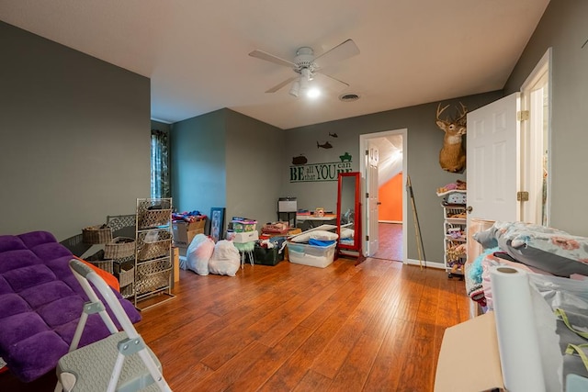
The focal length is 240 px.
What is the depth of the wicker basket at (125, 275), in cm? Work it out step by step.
Opposite edges: (122, 268), (122, 287)
Actual span ≈ 18.1 cm
Span in the image = 287 - 268 = 19 px
Distance from the camera = focal length * actual span / span in the image = 240 * 18.1 / 19 = 228.6 cm
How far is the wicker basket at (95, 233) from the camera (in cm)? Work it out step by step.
Opposite edges: (82, 236), (112, 234)
Actual span ≈ 27.1 cm
Span in the image = sqrt((112 - 82)^2 + (236 - 234)^2) = 30 px
Distance from the camera = focal length * actual span / span in the image = 240 * 27.1 / 30 = 216.8 cm
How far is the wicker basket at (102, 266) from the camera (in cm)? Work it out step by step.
Opposite edges: (88, 262), (113, 262)
Actual span ≈ 22.9 cm
Span in the image = 113 - 88 = 25 px
Distance from the camera = focal length * actual span / span in the image = 240 * 22.9 / 25 = 219.8 cm
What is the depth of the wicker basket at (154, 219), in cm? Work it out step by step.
Opposite edges: (136, 220), (171, 217)
Actual span ≈ 37.4 cm
Span in the image = sqrt((171 - 136)^2 + (220 - 217)^2) = 35 px
Distance from the camera = focal length * actual span / span in the image = 240 * 37.4 / 35 = 256.5 cm
